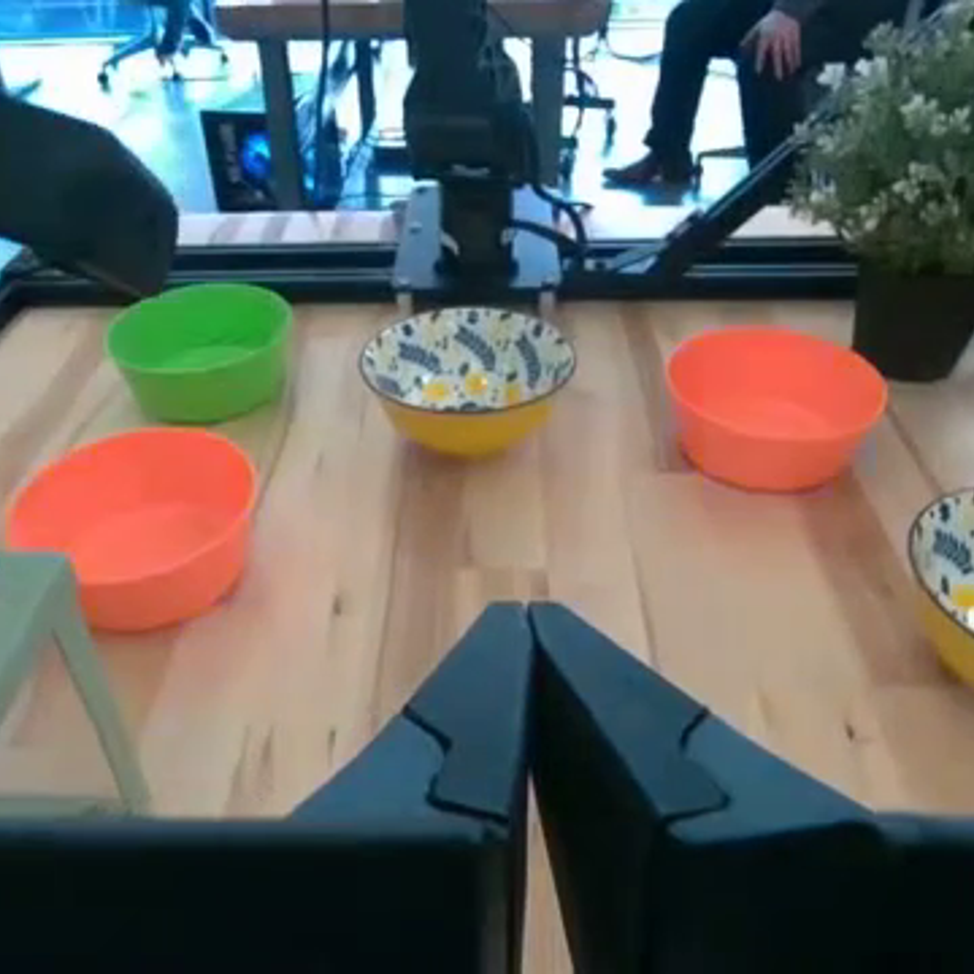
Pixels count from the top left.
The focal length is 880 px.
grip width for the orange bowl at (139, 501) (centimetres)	11.9
